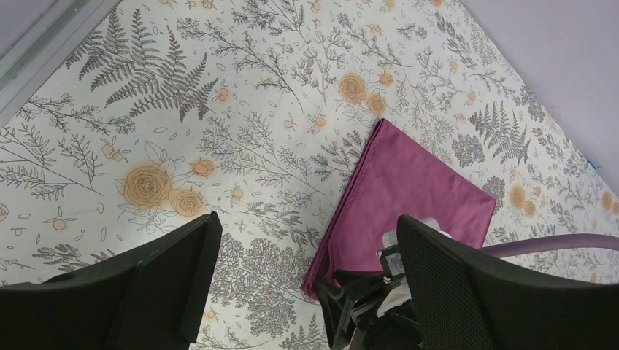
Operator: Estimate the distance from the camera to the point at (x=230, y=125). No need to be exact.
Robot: 338mm
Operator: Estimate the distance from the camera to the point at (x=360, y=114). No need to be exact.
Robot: 406mm
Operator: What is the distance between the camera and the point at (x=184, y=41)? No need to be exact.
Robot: 321mm
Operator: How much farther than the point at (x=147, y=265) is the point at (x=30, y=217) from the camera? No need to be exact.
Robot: 184mm
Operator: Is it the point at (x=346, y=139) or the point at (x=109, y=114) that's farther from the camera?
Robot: the point at (x=346, y=139)
